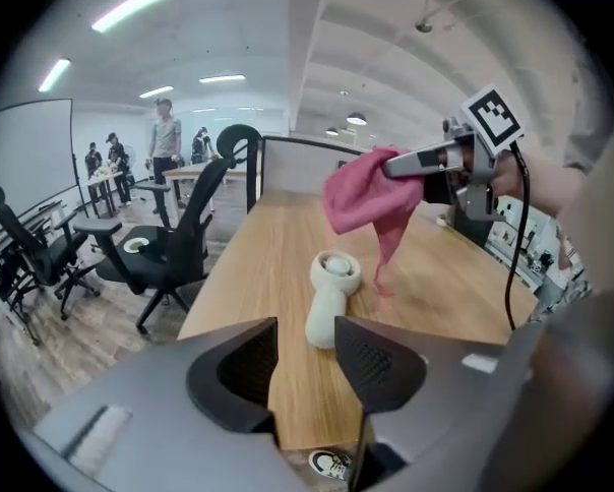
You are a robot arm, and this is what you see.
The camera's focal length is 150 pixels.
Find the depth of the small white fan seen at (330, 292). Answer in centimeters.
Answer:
18.8
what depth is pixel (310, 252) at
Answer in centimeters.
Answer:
31.3
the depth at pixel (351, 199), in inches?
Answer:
7.8
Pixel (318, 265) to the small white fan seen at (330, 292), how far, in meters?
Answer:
0.044
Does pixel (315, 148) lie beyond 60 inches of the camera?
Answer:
no
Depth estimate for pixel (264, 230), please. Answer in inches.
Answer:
14.3
